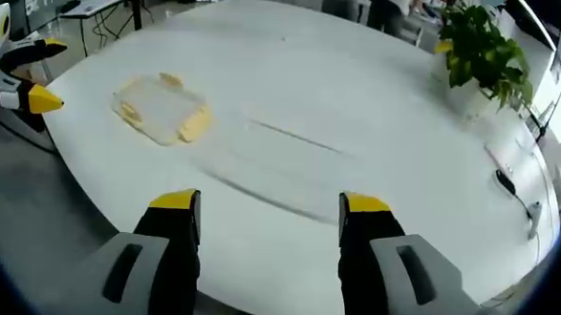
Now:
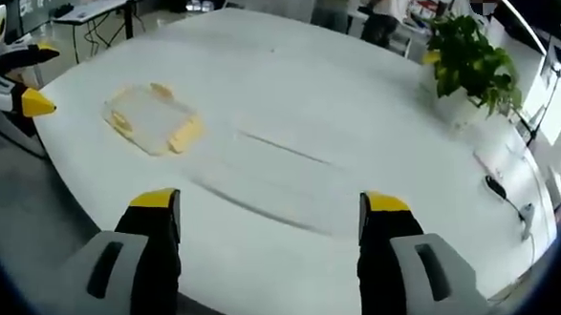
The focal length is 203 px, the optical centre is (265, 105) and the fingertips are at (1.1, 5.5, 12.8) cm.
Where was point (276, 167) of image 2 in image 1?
[287, 156]
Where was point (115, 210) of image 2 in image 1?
[125, 202]
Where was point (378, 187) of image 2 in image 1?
[384, 179]
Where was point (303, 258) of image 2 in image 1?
[312, 249]
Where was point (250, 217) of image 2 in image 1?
[261, 207]
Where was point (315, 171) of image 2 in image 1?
[325, 159]
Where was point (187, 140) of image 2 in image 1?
[198, 129]
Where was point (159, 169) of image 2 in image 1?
[169, 159]
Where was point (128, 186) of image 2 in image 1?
[139, 178]
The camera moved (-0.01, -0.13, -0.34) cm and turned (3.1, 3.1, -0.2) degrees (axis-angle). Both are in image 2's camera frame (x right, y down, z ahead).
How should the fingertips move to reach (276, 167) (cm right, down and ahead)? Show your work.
In image 1: (287, 156)
Lens distortion: small
Without the rotation = (287, 156) rotated by (-3.1, -3.1, 0.2) degrees = (276, 168)
Parallax in y = 168 - 167 = 1 px, too small to triangulate
Estimated depth ≈ 26.1 cm
Right of the camera ≈ 1.4 cm
Down from the camera ≈ 8.3 cm
Offset = (right, down, depth) - fingertips = (1.4, 8.3, 26.1) - (1.1, 5.5, 12.8) = (0.3, 2.8, 13.3) cm
If I closed now, would that point be between the fingertips? no
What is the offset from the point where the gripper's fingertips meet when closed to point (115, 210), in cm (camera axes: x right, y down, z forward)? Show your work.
In image 1: (125, 202)
Lens distortion: too large to triangulate
Estimated depth ≈ 16.2 cm
Right of the camera ≈ -17.5 cm
Down from the camera ≈ 12.2 cm
Offset = (right, down, depth) - fingertips = (-17.5, 12.2, 16.2) - (1.1, 5.5, 12.8) = (-18.6, 6.7, 3.4) cm
If I closed now, would that point be between the fingertips? no
